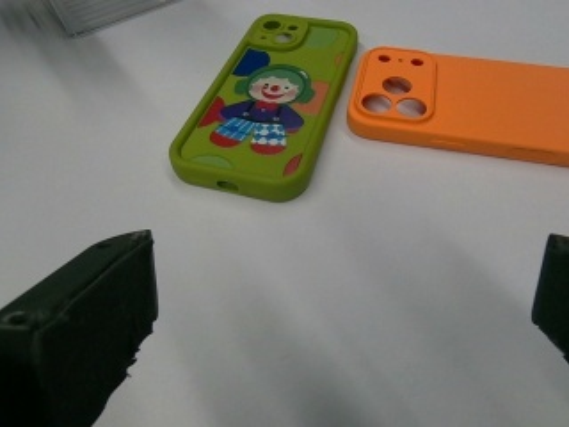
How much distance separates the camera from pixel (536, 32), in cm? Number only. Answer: 25.4
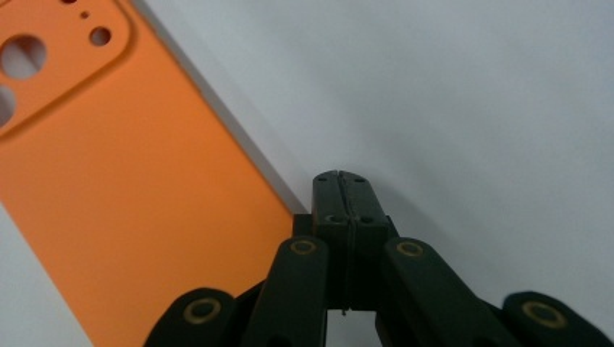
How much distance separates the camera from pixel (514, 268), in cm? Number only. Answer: 10.6
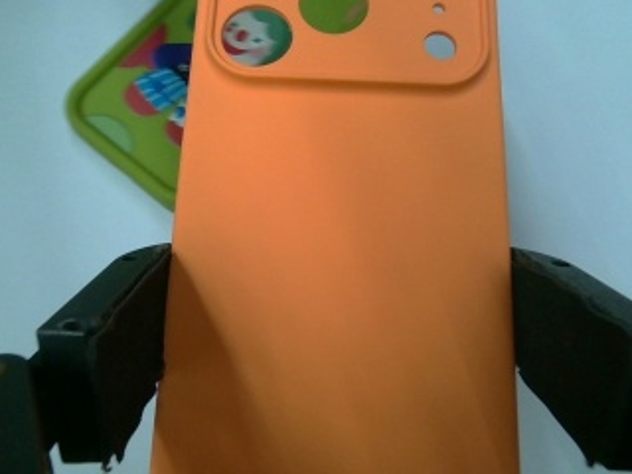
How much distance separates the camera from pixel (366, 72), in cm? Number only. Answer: 8.8
